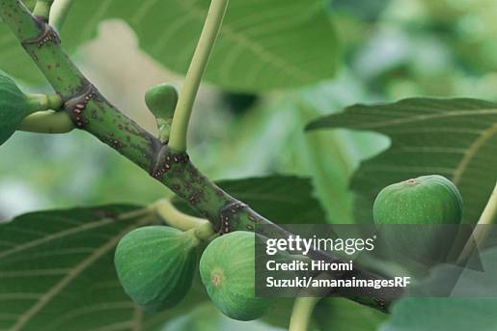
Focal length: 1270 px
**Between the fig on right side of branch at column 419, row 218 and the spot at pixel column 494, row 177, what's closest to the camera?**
the fig on right side of branch at column 419, row 218

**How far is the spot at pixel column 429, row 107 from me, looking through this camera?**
25.5 inches

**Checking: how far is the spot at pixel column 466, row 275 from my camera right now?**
21.2 inches

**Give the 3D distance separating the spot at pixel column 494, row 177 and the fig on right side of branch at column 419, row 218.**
6.3 inches

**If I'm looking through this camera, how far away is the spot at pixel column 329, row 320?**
28.1 inches

